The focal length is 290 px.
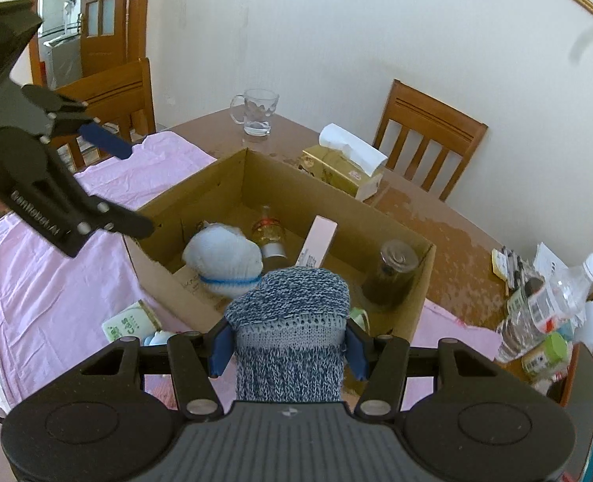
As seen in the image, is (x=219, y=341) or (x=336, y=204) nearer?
(x=219, y=341)

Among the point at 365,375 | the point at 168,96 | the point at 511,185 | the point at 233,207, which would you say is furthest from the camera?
the point at 168,96

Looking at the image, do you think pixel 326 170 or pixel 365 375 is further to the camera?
pixel 326 170

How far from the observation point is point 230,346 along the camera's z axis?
0.115 metres

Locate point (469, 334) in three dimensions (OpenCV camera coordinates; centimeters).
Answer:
(26.1, 13.6, 37.0)

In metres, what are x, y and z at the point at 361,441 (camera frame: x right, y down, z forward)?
(0.012, 0.037, 0.044)

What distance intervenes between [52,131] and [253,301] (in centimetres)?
19.2

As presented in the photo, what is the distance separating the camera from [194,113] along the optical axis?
168.9cm

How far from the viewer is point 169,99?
1.752m

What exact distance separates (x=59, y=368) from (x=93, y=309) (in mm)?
89

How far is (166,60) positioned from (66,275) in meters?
1.857

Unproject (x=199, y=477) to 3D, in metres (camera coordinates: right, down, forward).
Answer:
(-0.015, 0.038, 0.034)

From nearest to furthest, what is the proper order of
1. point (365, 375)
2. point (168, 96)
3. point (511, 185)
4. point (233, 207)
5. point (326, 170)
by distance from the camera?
1. point (365, 375)
2. point (233, 207)
3. point (326, 170)
4. point (511, 185)
5. point (168, 96)

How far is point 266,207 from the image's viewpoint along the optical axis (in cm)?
41.3

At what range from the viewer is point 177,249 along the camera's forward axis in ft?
1.189

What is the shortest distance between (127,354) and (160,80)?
7.201 feet

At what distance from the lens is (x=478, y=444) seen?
3.7 centimetres

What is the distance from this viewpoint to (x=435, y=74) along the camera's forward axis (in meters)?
0.861

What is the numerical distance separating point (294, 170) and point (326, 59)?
975 mm

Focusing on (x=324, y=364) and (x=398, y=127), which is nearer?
(x=324, y=364)

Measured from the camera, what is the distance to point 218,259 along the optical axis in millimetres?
282

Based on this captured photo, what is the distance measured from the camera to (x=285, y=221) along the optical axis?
1.435ft

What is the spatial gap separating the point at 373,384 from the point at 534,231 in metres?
1.265
